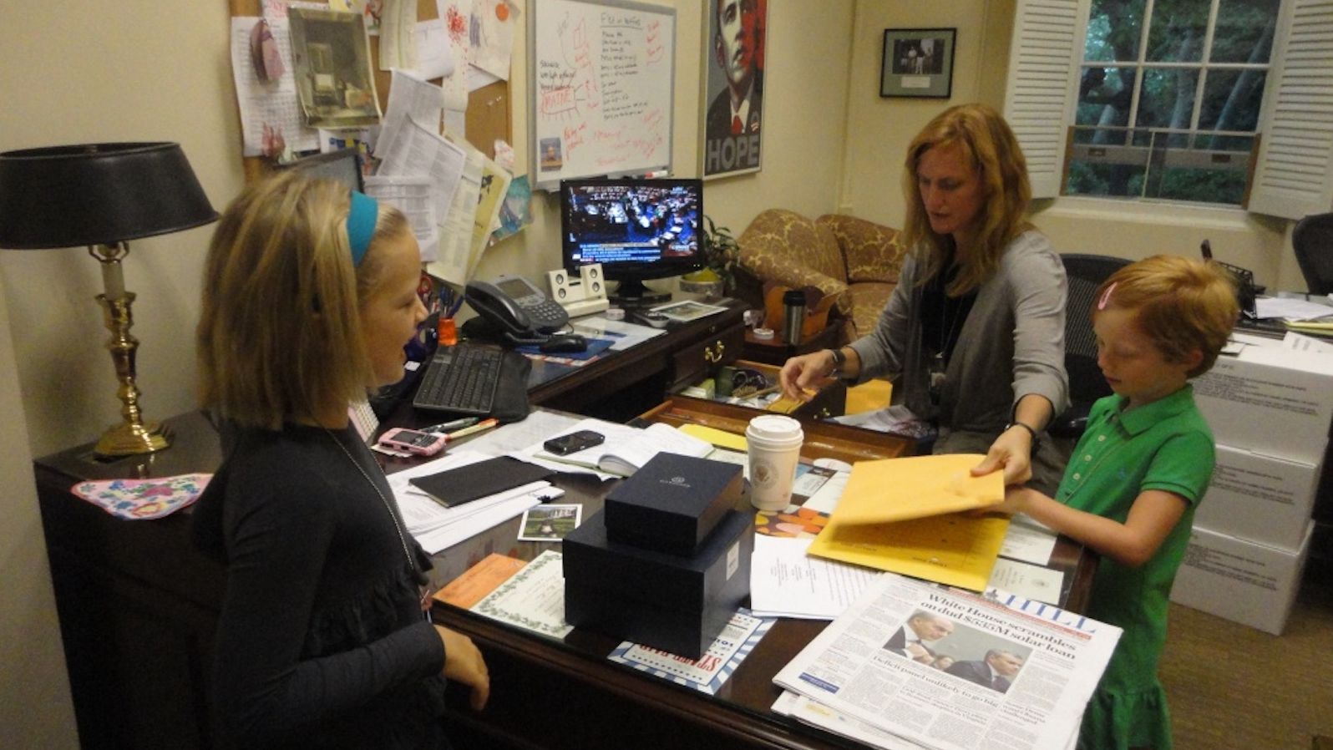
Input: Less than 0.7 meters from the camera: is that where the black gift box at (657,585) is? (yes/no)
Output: no
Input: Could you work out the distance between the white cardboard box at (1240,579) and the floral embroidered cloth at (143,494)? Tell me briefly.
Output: ~2.47 meters
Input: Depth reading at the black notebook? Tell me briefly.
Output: 1.92 meters from the camera.
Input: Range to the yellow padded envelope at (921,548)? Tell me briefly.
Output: About 1.70 meters from the camera.
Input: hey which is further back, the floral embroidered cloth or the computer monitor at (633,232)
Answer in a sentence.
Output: I think the computer monitor.
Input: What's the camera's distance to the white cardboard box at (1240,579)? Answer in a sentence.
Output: The camera is 3.00 meters from the white cardboard box at (1240,579).
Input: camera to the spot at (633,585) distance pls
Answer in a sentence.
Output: Its depth is about 1.47 meters.
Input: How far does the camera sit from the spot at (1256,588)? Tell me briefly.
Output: Approximately 2.97 meters.
